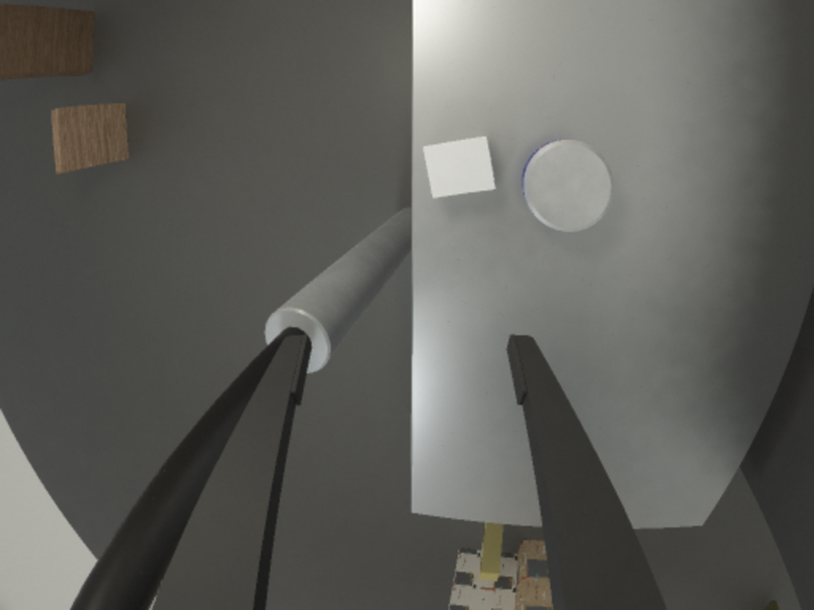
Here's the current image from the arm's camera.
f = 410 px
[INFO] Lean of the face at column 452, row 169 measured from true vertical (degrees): 90
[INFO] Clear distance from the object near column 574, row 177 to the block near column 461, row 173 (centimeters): 2.6
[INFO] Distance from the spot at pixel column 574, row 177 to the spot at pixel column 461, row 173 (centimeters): 10.3
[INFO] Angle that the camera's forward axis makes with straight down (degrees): 26
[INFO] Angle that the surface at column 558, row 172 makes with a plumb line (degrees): 90
